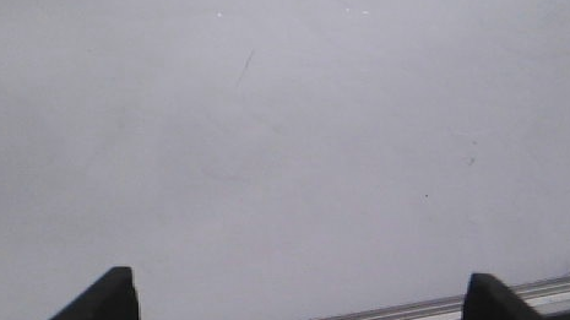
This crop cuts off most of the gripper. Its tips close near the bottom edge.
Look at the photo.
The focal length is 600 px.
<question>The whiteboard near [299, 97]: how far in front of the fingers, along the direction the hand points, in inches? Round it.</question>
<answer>6 inches.</answer>
